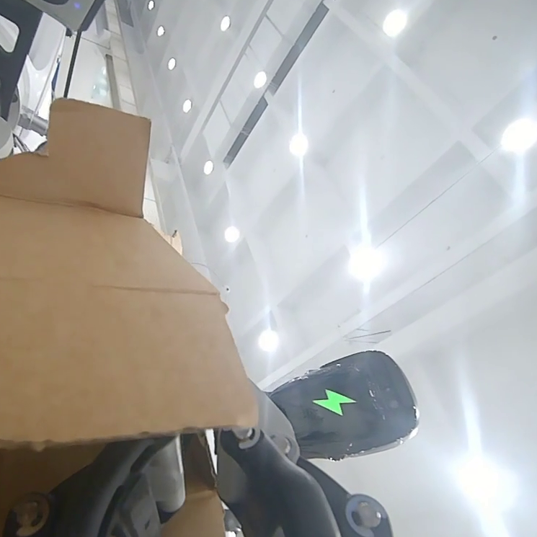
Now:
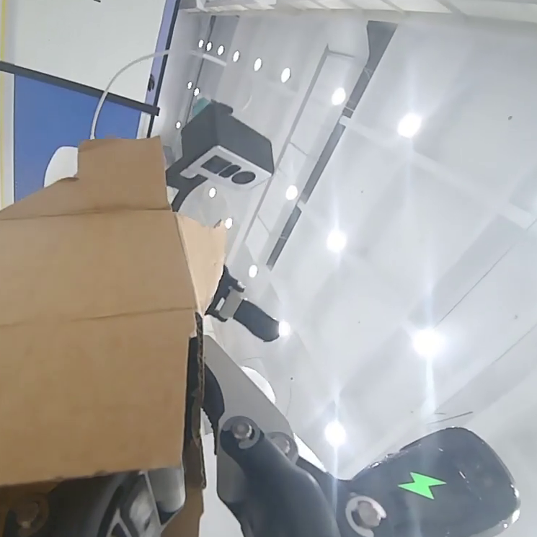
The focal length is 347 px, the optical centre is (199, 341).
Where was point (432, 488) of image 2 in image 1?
[342, 405]
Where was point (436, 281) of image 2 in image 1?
[386, 203]
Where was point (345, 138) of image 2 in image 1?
[326, 23]
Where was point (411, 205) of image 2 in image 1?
[379, 116]
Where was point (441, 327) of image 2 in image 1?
[381, 249]
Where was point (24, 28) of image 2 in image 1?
out of view
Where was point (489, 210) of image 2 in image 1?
[452, 134]
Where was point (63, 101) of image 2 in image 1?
out of view
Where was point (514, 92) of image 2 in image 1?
[506, 8]
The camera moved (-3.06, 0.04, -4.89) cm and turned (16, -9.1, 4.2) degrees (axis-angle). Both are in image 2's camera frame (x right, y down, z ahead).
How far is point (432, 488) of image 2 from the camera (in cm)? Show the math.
Same point in image 1: (342, 405)
Lens distortion: too large to triangulate
Depth ≈ 49.6 cm
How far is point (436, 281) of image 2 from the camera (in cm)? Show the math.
Same point in image 1: (386, 203)
Lens distortion: too large to triangulate
Depth ≈ 431.3 cm
